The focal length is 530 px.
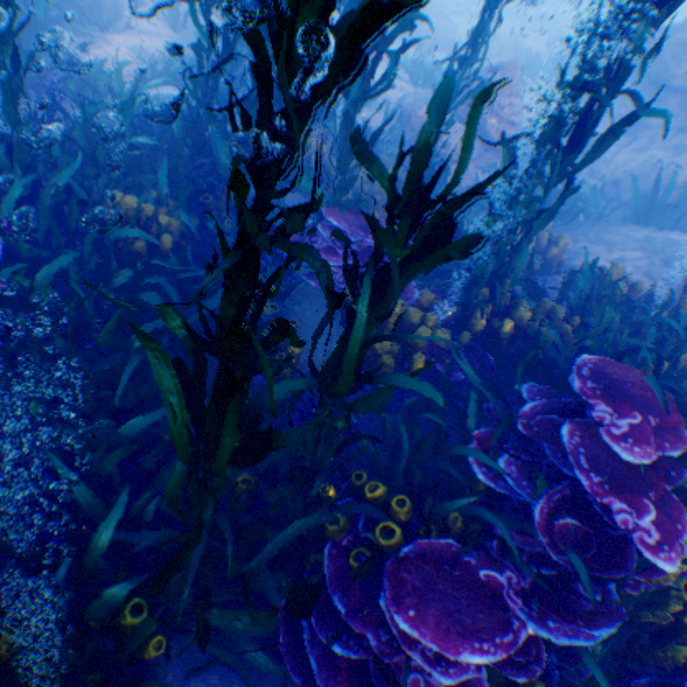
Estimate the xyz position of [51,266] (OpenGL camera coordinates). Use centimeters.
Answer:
(-240, 64, -410)

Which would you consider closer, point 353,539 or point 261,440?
point 261,440

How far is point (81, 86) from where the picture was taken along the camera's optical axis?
312 inches

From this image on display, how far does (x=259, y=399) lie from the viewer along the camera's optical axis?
266 cm

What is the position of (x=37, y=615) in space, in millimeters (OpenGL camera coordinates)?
(-1608, -1416, -2663)

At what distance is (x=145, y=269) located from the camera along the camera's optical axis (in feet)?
17.2

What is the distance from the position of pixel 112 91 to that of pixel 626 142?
1246 cm

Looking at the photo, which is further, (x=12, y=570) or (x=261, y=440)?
(x=12, y=570)

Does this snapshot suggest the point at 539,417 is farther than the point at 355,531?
Yes

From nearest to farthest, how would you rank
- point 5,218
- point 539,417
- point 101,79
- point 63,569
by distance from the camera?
point 63,569 < point 539,417 < point 5,218 < point 101,79

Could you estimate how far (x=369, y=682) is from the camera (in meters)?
3.42

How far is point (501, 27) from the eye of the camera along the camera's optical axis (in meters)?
37.3

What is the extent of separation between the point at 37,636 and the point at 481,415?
11.9 ft

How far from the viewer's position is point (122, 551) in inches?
134

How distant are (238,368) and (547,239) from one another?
23.2 ft

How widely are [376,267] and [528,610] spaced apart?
2362 millimetres

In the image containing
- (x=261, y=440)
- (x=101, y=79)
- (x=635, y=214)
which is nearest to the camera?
(x=261, y=440)

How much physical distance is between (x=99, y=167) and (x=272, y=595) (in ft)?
15.7

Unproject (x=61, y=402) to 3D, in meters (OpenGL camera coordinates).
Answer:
(-2.27, -0.47, -4.06)

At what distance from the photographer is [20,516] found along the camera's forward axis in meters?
3.20

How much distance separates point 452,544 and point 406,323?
2274 mm

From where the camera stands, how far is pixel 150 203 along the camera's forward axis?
5.46 metres

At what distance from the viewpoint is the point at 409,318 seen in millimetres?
5240
